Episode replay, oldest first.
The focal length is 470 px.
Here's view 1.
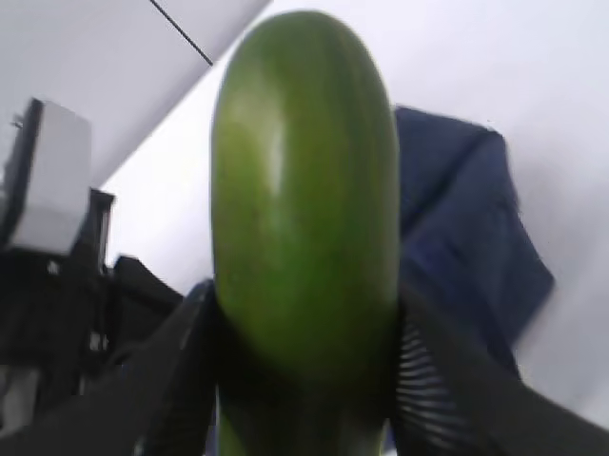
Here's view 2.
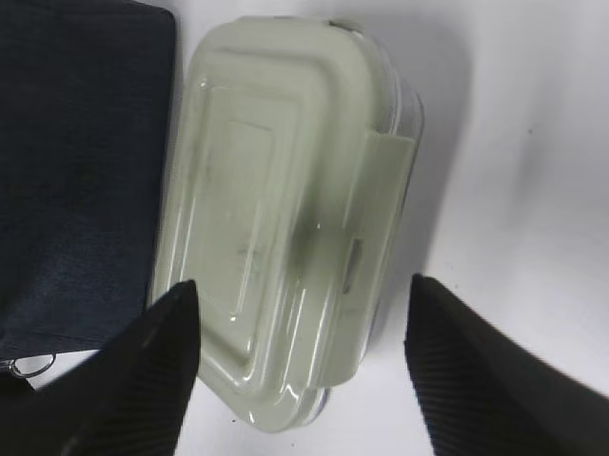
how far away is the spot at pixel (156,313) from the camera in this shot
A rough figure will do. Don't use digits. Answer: ten centimetres
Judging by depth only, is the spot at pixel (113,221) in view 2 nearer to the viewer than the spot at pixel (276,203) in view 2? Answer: no
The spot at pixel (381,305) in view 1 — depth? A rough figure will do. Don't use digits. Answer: nine centimetres
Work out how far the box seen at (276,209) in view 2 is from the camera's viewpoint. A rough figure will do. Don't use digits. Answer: sixteen centimetres
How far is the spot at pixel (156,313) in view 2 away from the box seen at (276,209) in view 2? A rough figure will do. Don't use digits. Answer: seven centimetres
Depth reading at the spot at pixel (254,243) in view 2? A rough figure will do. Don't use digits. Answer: seventeen centimetres
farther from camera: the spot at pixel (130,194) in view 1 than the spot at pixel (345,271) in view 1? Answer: yes
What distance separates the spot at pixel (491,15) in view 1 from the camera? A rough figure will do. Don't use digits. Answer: forty-eight centimetres
